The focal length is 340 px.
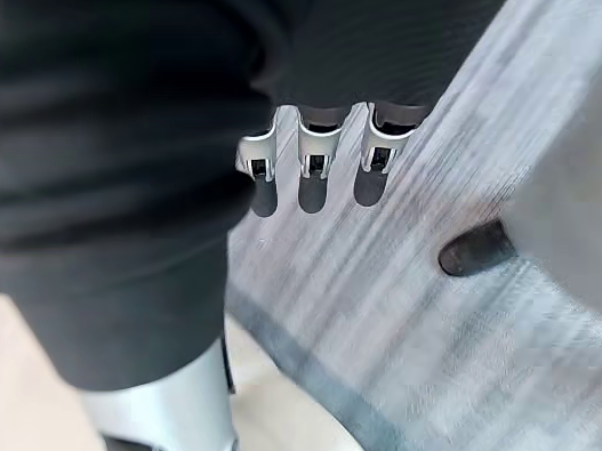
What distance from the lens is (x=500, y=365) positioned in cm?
51.6

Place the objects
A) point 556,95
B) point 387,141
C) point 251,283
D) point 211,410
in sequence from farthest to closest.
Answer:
point 251,283, point 556,95, point 387,141, point 211,410

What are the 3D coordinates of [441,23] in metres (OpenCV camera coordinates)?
(0.027, -0.038, 0.068)

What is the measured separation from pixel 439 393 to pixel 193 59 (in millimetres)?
625

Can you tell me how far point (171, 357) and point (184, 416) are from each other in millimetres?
14

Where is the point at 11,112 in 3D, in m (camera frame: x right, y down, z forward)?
(-0.033, -0.013, 0.038)

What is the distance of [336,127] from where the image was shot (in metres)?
0.148

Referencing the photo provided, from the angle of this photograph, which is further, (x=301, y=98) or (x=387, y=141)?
(x=387, y=141)

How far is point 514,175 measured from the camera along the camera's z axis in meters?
0.526

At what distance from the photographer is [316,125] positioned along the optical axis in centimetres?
14.2

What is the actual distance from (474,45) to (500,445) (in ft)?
2.018

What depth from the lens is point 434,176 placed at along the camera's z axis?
578mm

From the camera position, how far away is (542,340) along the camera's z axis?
0.498 m

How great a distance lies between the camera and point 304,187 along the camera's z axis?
0.185 m

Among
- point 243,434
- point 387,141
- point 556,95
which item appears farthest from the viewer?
point 556,95

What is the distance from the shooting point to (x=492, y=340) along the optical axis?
20.61 inches

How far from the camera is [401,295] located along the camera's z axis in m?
0.587

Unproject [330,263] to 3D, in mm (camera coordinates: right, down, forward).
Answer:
(55, 72, 647)

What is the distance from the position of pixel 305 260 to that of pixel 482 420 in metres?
0.377

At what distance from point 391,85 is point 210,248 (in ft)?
0.186

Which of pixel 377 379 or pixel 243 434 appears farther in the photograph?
pixel 377 379

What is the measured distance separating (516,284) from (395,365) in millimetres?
226
